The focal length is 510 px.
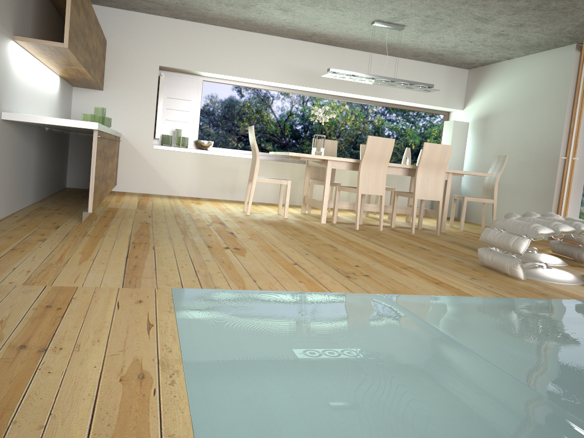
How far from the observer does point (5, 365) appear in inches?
56.6

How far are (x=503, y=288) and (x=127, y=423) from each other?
2641 mm

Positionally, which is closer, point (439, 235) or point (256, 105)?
point (439, 235)

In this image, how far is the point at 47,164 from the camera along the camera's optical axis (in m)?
5.41

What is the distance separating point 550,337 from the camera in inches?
88.3

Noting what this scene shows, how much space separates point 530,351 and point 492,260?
5.96 ft

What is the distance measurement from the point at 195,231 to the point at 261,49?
402 centimetres

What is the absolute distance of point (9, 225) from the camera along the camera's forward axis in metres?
3.61

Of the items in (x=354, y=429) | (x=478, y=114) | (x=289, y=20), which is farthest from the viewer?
(x=478, y=114)

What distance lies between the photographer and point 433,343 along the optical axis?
78.9 inches

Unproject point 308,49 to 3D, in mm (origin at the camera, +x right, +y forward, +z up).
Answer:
(242, 7534, 2294)

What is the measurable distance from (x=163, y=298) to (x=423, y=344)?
1121 millimetres

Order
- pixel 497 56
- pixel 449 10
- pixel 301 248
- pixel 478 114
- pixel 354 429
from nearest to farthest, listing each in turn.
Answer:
pixel 354 429 < pixel 301 248 < pixel 449 10 < pixel 497 56 < pixel 478 114

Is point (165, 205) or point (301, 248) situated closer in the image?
point (301, 248)

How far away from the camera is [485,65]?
7863 mm

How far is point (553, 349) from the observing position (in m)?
2.09

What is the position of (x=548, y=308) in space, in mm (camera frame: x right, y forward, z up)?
(1420, 2793, -577)

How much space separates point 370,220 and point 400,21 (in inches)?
97.4

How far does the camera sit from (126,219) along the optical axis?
14.6 feet

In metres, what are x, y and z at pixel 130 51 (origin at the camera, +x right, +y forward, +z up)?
(-2.19, 6.87, 2.07)

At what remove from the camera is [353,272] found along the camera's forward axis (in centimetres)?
320

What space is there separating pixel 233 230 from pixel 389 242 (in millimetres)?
1472

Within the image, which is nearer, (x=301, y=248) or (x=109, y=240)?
(x=109, y=240)
